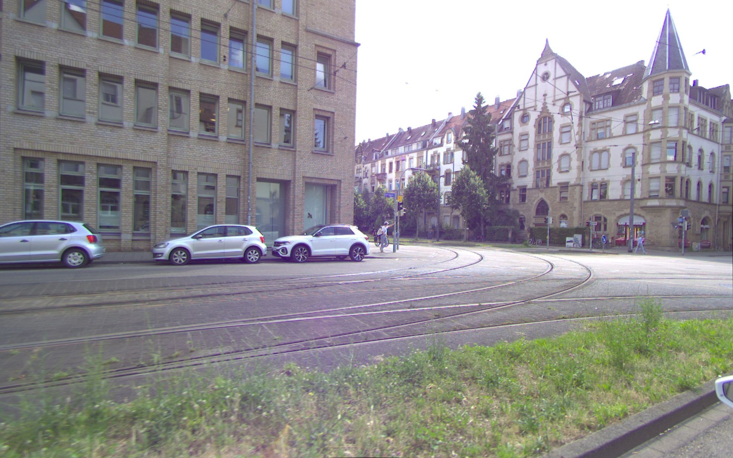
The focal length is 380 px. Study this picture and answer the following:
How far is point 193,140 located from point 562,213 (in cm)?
4769

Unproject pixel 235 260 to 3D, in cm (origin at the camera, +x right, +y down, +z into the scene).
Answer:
(-514, 105, 1443)

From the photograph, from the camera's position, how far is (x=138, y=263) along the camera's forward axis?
1215 cm

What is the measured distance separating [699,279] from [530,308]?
347 inches

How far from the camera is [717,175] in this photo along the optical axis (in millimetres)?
45742

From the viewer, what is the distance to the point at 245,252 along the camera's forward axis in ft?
45.9

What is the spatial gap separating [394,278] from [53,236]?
1015cm

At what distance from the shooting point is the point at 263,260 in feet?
47.5

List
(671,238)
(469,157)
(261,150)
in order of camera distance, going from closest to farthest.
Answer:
(261,150) → (671,238) → (469,157)

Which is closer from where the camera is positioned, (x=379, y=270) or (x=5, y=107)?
(x=379, y=270)

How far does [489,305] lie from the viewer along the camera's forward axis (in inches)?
286

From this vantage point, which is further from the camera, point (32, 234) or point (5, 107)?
point (5, 107)

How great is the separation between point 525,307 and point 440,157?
61345mm

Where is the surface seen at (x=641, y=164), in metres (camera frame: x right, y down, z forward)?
(29.36, -6.99, 40.60)

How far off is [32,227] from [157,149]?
635 centimetres

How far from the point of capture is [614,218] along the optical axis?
43.6 m

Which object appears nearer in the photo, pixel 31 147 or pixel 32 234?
pixel 32 234

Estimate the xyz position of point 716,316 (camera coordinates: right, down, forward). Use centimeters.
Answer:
(576, 135, 624)

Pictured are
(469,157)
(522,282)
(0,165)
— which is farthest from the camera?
(469,157)

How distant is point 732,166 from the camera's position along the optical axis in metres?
49.1

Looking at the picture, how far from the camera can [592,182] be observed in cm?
4797

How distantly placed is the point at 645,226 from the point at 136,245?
47.2 metres

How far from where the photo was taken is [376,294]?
8036 mm
